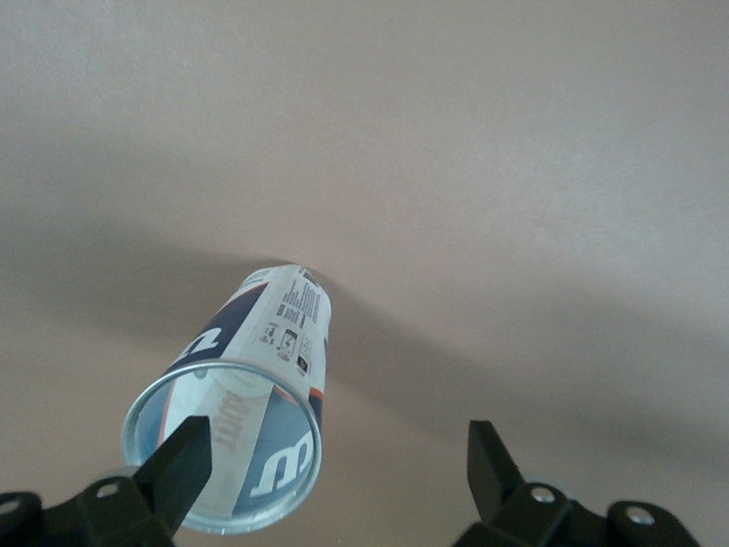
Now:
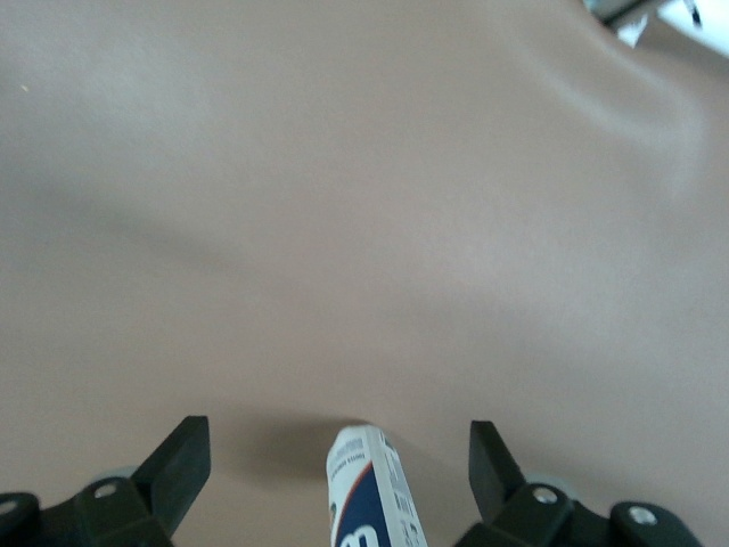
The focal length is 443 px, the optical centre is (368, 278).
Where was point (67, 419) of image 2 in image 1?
out of view
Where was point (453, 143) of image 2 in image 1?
out of view
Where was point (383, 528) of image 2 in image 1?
[238, 324]
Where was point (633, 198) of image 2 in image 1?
out of view
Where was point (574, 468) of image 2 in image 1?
[581, 319]
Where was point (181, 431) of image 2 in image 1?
on the gripper
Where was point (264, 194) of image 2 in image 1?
out of view
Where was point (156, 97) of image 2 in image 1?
out of view
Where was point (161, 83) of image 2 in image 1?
out of view
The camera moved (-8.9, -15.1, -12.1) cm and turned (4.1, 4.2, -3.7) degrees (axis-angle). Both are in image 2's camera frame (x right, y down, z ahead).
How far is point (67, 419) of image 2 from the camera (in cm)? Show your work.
Same point in image 1: out of view, so can't triangulate
Depth ~ 44.0 cm
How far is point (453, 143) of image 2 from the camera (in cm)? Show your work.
Same point in image 1: out of view, so can't triangulate
Depth ~ 43.9 cm
